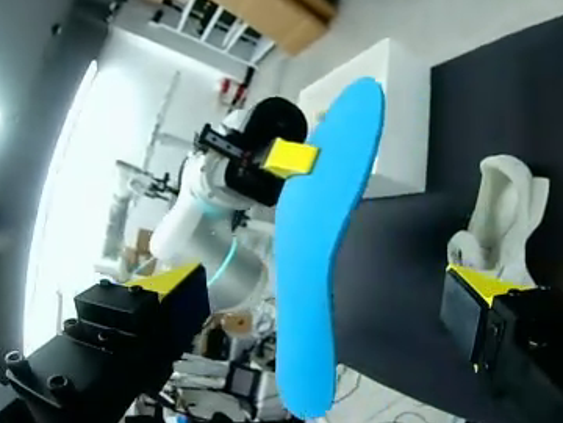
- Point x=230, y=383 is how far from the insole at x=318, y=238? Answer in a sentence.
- I get 2092 millimetres.
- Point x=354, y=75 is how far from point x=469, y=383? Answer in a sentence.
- I get 710 millimetres.
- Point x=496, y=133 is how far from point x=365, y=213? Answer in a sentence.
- I get 363 millimetres.
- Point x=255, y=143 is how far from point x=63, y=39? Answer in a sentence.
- I get 5378 millimetres.
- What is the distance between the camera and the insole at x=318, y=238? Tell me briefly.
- Around 203 millimetres.
